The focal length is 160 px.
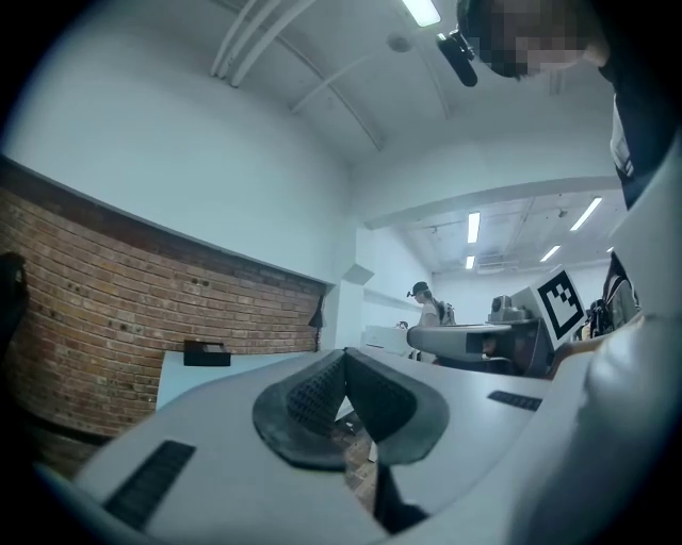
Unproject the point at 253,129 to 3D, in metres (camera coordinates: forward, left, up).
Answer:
(0.954, 0.706, 1.116)

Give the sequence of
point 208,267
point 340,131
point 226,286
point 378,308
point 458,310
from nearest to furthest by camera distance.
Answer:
point 208,267 → point 226,286 → point 340,131 → point 378,308 → point 458,310

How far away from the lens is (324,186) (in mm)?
1566

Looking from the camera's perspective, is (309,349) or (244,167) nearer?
(244,167)

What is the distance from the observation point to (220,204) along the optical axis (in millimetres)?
808

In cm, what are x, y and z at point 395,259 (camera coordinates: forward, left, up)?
(289.4, -101.3, 16.4)

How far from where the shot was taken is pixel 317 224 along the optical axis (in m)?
1.442

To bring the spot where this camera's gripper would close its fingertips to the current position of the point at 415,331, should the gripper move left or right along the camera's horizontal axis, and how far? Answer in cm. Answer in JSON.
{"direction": "right", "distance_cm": 7.7}

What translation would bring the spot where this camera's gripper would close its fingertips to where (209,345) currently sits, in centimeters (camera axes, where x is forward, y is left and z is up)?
(62.4, 78.0, -40.2)

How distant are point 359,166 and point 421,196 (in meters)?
1.068

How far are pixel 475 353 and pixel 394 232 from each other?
10.299ft

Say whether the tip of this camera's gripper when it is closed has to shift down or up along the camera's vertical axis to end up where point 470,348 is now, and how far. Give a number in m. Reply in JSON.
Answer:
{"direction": "down", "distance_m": 0.028}

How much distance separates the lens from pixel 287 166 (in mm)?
1220

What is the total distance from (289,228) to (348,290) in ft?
2.718

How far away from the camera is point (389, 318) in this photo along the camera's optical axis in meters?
2.715

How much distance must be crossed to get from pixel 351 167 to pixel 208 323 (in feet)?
7.661

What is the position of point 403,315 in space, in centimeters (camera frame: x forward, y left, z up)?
(327.7, -134.1, -103.2)

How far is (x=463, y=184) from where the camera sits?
1052 mm

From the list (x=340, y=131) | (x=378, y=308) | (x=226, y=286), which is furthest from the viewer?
(x=378, y=308)

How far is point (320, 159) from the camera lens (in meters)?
1.556

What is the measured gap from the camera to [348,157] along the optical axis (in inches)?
75.09

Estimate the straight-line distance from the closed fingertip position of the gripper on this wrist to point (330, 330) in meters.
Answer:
1.428

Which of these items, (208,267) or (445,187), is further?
(445,187)

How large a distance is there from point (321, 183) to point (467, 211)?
8.602 feet

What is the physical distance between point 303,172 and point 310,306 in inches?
49.26

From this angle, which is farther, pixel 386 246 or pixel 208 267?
pixel 386 246

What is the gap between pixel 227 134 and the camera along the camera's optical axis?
802 millimetres
